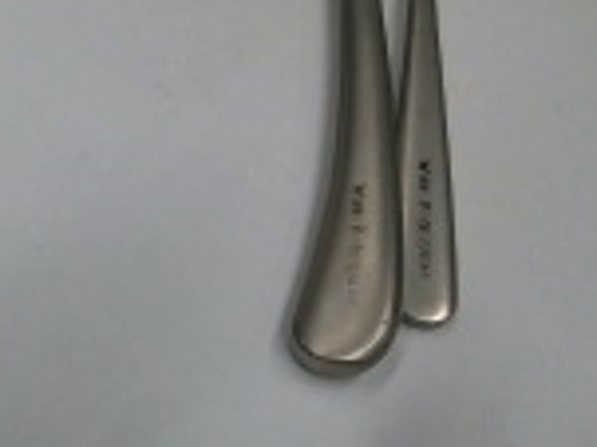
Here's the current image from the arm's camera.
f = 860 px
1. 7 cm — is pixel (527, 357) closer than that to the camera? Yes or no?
no
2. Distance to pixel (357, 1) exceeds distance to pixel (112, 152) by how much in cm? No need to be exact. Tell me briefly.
About 4 cm further away.
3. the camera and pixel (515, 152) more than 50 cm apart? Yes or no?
no
